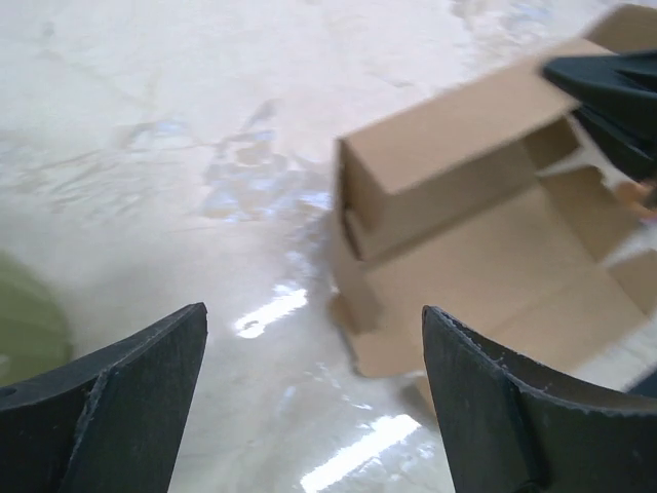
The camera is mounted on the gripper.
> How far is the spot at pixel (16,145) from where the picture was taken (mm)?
290 millimetres
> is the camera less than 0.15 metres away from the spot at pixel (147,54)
no
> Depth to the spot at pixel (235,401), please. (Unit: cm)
26.0 centimetres
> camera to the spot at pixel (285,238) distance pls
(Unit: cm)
30.1 centimetres
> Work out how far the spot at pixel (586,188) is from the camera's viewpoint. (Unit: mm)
322 millimetres
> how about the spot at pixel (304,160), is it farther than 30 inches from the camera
no
